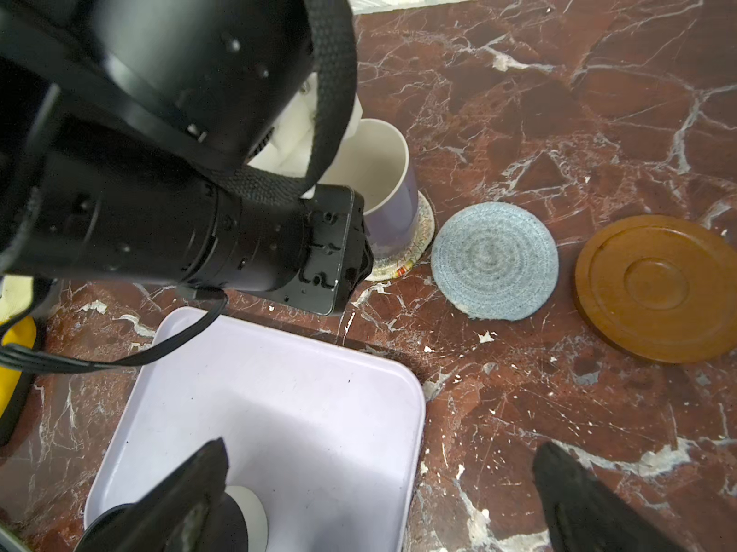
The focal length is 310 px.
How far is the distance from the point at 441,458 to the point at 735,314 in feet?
0.752

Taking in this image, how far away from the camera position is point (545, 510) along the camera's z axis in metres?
0.088

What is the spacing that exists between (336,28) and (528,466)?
0.271 meters

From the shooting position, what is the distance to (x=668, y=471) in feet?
0.660

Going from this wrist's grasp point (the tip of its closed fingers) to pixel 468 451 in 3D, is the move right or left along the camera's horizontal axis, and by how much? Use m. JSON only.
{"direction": "right", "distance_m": 0.075}

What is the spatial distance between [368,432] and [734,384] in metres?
0.263

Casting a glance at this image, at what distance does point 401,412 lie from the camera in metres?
0.261

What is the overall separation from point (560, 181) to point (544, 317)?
0.124 metres

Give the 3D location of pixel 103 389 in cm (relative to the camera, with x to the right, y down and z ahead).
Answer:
(-31.0, 12.4, 37.2)

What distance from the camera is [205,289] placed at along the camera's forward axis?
0.462ft

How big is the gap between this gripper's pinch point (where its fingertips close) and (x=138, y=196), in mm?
106

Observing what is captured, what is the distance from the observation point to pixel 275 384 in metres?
0.305

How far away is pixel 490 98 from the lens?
1.115ft

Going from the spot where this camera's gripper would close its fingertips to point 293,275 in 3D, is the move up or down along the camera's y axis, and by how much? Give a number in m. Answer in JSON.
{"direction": "up", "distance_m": 0.051}

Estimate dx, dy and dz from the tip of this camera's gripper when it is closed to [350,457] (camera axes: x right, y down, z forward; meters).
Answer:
(-0.018, 0.092, 0.167)

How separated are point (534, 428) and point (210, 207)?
0.835 feet

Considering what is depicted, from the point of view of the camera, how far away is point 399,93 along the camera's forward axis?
0.382m

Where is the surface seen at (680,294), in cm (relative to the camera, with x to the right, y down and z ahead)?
(23.1, 1.3, 22.4)

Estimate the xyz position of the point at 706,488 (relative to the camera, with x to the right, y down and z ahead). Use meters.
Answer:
(0.218, 0.128, 0.193)

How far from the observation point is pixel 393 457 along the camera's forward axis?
0.826ft

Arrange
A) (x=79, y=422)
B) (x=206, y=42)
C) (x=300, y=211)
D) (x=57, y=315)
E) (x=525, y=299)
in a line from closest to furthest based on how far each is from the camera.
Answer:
(x=206, y=42)
(x=300, y=211)
(x=525, y=299)
(x=79, y=422)
(x=57, y=315)

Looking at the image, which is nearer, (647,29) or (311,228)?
(311,228)

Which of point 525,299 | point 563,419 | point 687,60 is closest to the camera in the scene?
point 563,419

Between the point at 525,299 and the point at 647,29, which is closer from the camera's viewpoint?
the point at 525,299

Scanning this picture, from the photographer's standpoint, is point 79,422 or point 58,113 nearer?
point 58,113

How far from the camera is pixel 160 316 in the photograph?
1.255 feet

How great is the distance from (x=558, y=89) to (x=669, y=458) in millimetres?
317
